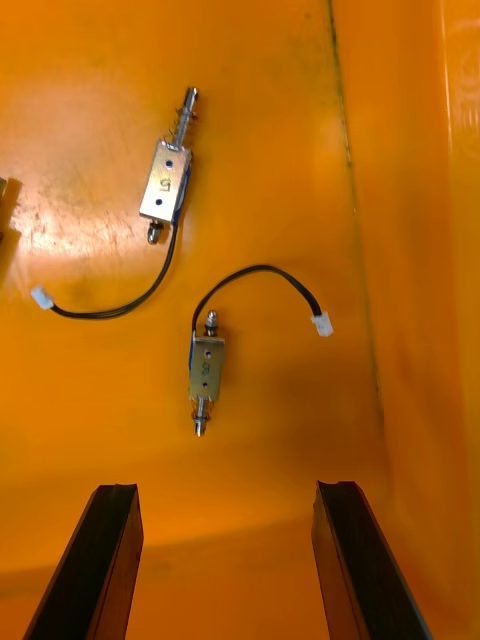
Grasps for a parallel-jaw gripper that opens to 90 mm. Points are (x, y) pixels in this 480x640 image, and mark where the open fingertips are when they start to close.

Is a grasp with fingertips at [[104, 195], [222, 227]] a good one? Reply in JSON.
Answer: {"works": true}

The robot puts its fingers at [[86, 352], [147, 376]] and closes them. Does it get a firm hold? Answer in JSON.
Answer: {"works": false, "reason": "misses"}

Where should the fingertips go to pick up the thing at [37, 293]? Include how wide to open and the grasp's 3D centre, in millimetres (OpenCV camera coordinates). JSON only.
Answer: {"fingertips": [[126, 236], [191, 262]], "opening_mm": 30, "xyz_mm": [-31, -26, 169]}

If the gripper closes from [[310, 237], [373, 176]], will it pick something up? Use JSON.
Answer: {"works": false, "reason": "misses"}

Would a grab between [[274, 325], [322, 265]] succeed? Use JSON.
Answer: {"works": true}

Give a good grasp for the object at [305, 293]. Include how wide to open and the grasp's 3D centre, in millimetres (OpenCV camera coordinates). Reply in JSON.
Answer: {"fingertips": [[265, 311], [316, 262]], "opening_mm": 30, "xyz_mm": [26, -10, 169]}

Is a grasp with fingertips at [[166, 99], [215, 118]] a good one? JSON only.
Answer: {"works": true}

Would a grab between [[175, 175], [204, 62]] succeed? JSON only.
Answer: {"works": false, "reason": "blocked"}

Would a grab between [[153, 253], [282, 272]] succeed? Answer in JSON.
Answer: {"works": false, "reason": "misses"}

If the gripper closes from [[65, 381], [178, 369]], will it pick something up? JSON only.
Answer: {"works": false, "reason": "misses"}

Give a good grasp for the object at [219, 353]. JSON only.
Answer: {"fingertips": [[166, 359], [247, 361]]}

